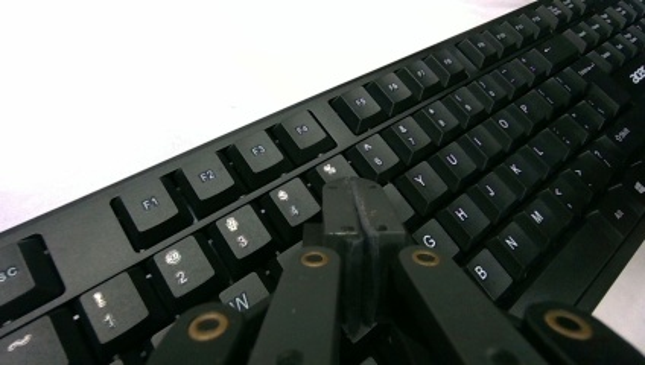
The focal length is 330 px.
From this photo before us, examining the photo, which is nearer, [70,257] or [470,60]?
[70,257]

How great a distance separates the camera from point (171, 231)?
0.099 meters

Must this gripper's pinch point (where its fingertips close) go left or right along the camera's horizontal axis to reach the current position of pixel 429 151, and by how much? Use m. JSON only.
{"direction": "right", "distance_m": 0.034}

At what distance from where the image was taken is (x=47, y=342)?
0.079 metres

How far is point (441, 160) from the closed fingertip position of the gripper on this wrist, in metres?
0.044

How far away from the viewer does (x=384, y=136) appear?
0.131 meters

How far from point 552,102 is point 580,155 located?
0.096 feet

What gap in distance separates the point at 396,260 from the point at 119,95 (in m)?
0.134

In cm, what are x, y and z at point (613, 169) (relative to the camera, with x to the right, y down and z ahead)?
(13.3, -0.6, 15.0)

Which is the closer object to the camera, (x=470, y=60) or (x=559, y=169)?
(x=559, y=169)

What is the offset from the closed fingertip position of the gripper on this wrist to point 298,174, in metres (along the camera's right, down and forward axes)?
(-0.018, -0.010, 0.002)

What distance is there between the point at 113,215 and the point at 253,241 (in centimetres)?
4.2

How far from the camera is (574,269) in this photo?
0.399ft

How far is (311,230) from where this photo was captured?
3.30 inches

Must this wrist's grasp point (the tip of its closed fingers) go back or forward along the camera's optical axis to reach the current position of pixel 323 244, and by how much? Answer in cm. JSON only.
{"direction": "back", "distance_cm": 3.6}

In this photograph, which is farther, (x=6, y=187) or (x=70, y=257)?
(x=6, y=187)

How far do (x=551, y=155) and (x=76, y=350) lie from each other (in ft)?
0.595

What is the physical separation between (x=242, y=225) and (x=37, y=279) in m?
0.053

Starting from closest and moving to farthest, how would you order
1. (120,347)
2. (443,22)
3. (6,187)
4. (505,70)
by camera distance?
(120,347) → (6,187) → (505,70) → (443,22)

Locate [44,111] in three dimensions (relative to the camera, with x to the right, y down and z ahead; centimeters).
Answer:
(-10.9, -2.8, 12.8)

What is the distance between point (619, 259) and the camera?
0.132m

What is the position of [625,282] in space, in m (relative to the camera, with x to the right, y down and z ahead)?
(0.136, 0.045, 0.147)

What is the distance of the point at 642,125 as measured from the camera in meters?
0.169

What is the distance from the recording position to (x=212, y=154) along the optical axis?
109mm

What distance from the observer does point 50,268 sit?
89mm

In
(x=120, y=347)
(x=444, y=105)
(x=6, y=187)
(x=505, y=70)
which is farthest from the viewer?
(x=505, y=70)
